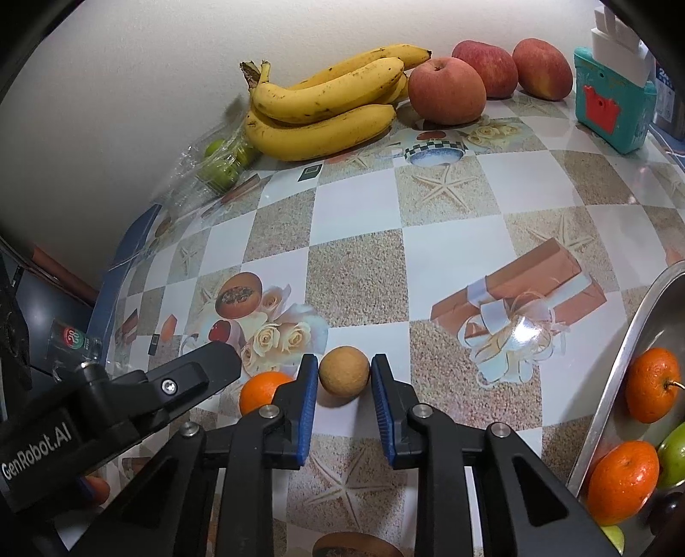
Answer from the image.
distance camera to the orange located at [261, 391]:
117 mm
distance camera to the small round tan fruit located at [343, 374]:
116 mm
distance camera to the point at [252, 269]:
202 mm
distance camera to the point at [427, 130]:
197 mm
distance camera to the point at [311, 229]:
192 mm
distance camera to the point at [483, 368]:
109 mm
